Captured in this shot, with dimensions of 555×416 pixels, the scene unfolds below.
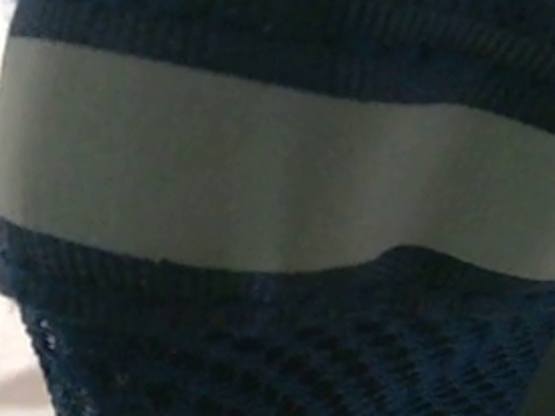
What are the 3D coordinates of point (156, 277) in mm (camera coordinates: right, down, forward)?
(-9, 5, 60)

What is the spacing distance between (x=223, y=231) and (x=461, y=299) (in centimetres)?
2.7

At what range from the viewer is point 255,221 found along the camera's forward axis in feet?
0.203

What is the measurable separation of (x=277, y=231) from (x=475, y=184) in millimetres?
20

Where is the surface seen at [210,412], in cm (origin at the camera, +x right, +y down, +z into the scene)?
(-0.5, 1.6, 6.2)

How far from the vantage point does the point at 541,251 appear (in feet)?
0.256

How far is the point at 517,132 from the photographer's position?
71mm

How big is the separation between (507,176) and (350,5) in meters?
0.024

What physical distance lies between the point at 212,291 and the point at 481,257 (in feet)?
0.091

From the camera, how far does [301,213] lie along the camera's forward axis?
6.3 cm

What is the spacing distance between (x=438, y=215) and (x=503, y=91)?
0.039 ft

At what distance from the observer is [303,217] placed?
64 millimetres

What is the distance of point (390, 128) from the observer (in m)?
0.065

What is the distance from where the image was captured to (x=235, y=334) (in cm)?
6.2

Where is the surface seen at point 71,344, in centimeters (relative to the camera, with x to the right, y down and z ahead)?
(-1.6, 1.0, 5.9)

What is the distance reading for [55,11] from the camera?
0.057 m

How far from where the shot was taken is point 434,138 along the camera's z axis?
68mm
